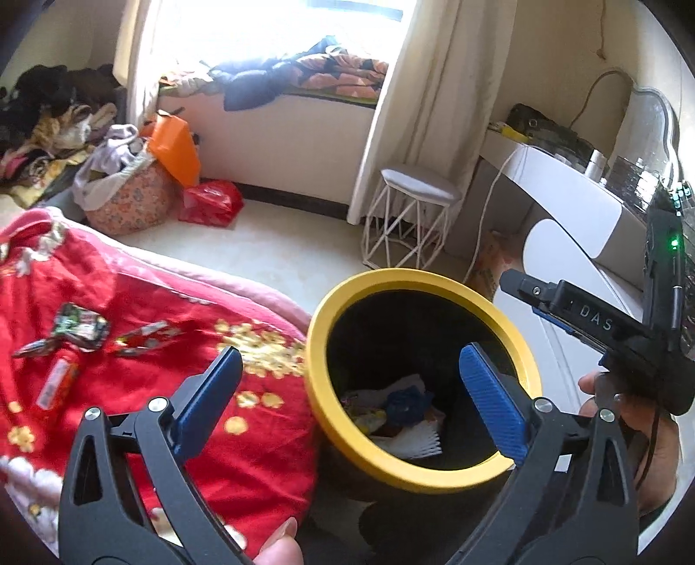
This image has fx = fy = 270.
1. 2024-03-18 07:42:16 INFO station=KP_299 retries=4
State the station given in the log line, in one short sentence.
The station is KP_299.
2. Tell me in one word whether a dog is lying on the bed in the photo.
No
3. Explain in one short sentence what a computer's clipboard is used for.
It temporarily holds copied or cut data so that it can be pasted elsewhere.
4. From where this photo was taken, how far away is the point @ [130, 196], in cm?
93.0 cm
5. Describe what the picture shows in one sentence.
A two-jawed gripper is held over a yellow-rimmed bin with some rubbish in it, next to a bed with a red floral blanket, in a bright room with a window, a stool and a white vanity table.
